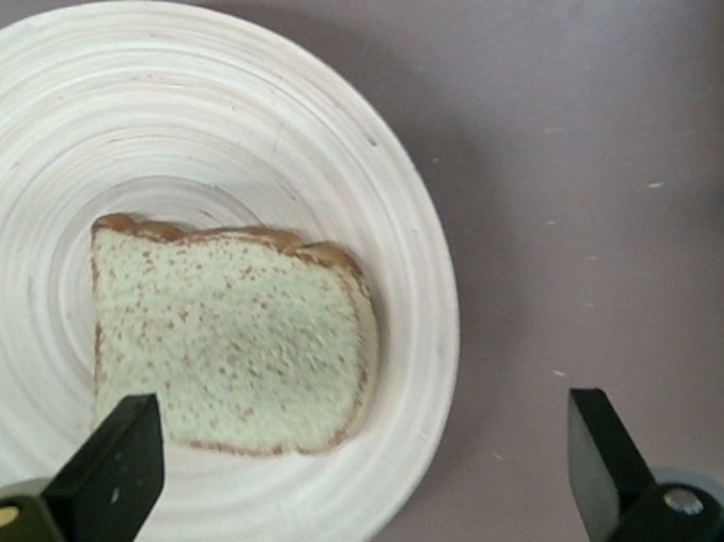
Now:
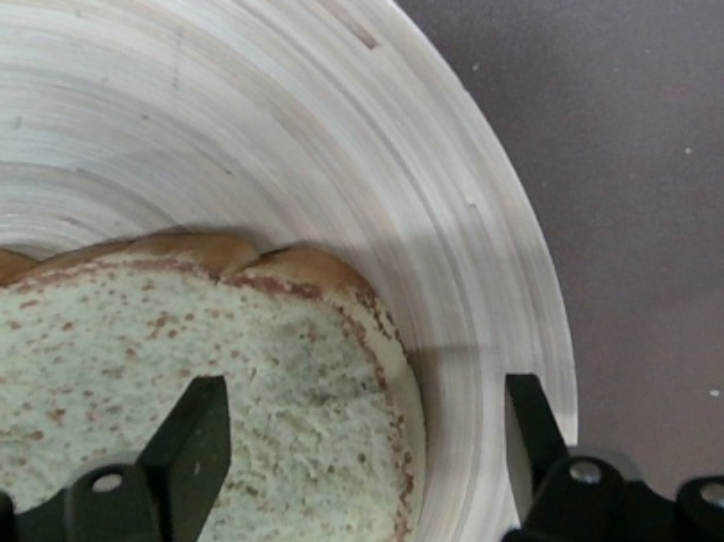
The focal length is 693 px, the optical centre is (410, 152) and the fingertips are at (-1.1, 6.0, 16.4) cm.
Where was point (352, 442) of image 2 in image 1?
[337, 349]
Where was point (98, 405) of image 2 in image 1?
[206, 313]
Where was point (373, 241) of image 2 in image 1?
[363, 243]
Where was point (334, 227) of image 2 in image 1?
[344, 233]
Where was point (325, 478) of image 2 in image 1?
[320, 369]
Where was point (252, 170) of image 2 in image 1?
[306, 198]
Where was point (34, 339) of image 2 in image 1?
[180, 271]
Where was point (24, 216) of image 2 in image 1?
[181, 207]
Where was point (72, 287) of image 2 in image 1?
[205, 246]
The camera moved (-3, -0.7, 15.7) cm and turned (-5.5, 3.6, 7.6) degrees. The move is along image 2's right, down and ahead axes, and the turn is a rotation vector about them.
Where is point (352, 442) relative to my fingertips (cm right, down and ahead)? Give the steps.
Same point in image 1: (337, 349)
Lens distortion: small
Without the rotation = (337, 349) rotated by (5.5, -3.6, -7.6) degrees = (317, 291)
Shift in y = 291 - 442 = -151 px
Pixels from centre = 291 - 152 = 139 px
Depth = (focal length · move down - pixels from centre · move ahead) / shift = (693 · (-0.7) - 139 · 15.7) / (-151) = (-485.1 - 2182.3) / (-151) = -2667.4 / (-151) = 17.7 cm
Right of the camera = (x - centre x) · depth / focal length = (352 - 410) · 17.7 / 693 = -1.5 cm
Down from the camera = (y - centre y) · depth / focal length = (442 - 152) · 17.7 / 693 = 7.4 cm
From the fingertips = (right, down, depth) - fingertips = (-1.5, 7.4, 17.7) - (-1.1, 6.0, 16.4) = (-0.4, 1.4, 1.3) cm
Between the fingers? maybe
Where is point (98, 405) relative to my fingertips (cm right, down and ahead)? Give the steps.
Same point in image 1: (206, 313)
Lens distortion: small
Without the rotation = (206, 313) rotated by (5.5, -3.6, -7.6) degrees = (181, 275)
Shift in y = 275 - 405 = -130 px
Pixels from centre = 275 - 152 = 123 px
Depth = (focal length · move down - pixels from centre · move ahead) / shift = (693 · (-0.7) - 123 · 15.7) / (-130) = (-485.1 - 1931.1) / (-130) = -2416.2 / (-130) = 18.6 cm
Right of the camera ≈ -8.5 cm
Down from the camera ≈ 6.9 cm
From the fingertips = (right, down, depth) - fingertips = (-8.5, 6.9, 18.6) - (-1.1, 6.0, 16.4) = (-7.4, 0.9, 2.2) cm
Between the fingers? no
